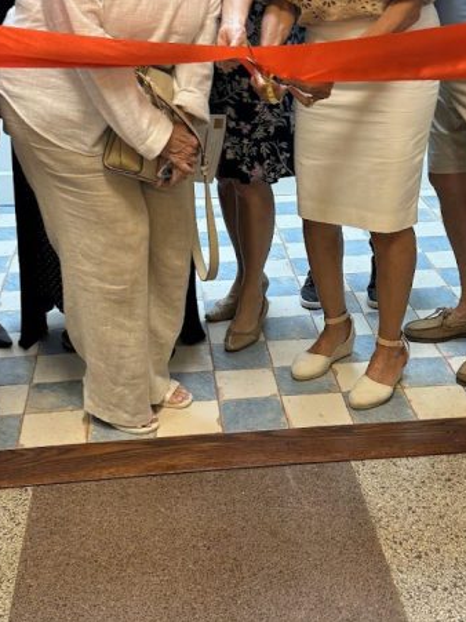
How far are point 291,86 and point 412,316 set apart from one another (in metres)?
1.08

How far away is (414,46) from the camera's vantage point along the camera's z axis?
2.13 meters

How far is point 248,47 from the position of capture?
6.86 feet

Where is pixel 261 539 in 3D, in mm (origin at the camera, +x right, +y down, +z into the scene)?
(60, 466, 2070)

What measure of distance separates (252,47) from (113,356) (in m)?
0.79

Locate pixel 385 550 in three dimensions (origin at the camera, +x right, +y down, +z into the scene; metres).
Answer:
(0.31, 0.48, 2.03)

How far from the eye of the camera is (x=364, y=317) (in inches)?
120

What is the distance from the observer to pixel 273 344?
2.90m

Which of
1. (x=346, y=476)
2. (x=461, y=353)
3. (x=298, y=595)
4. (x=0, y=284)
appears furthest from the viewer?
(x=0, y=284)

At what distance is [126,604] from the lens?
1.91 m

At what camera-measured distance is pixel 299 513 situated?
84.5 inches

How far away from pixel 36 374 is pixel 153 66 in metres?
1.03

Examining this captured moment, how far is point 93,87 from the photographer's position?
6.76 ft

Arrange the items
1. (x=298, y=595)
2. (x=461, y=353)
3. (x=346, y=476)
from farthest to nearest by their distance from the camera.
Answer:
(x=461, y=353) > (x=346, y=476) > (x=298, y=595)

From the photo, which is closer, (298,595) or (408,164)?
(298,595)

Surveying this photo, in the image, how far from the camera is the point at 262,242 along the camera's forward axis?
2815 millimetres

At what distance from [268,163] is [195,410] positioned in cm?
69

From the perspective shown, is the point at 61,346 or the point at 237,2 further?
the point at 61,346

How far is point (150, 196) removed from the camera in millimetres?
2299

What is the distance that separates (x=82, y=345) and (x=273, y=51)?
2.74ft

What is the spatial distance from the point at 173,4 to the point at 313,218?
694 millimetres

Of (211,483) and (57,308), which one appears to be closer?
(211,483)

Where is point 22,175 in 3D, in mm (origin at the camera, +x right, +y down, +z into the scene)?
(-568, -368, 2664)
